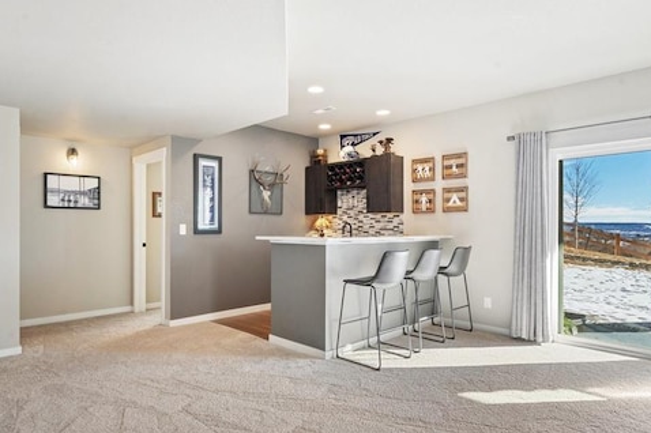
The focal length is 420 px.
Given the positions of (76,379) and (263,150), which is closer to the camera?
(76,379)

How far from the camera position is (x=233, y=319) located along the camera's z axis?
5.21 meters

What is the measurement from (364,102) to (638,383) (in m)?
3.51

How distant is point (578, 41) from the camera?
3.33m

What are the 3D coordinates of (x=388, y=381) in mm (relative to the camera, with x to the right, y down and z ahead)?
(471, 1259, 3195)

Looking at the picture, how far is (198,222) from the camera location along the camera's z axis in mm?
5102

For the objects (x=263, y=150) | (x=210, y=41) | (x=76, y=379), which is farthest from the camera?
(x=263, y=150)

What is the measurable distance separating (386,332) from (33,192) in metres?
4.36

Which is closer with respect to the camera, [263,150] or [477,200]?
[477,200]

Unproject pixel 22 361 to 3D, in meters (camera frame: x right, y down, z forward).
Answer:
(-2.62, 1.25, 3.40)

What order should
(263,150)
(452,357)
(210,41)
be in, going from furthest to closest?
(263,150), (452,357), (210,41)

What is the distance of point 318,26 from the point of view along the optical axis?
9.45ft

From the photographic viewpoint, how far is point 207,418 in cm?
247

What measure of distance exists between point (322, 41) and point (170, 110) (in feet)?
5.35

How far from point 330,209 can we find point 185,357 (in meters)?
3.38

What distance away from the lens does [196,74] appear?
2.95 metres

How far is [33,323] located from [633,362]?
618 centimetres

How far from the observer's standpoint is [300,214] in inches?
255

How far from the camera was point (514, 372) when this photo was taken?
11.5ft

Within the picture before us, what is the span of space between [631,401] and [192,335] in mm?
3750

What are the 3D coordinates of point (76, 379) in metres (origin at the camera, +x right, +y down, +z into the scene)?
(-1.89, 1.24, 3.01)

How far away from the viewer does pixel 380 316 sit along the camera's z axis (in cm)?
429

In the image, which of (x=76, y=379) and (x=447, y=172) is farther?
(x=447, y=172)
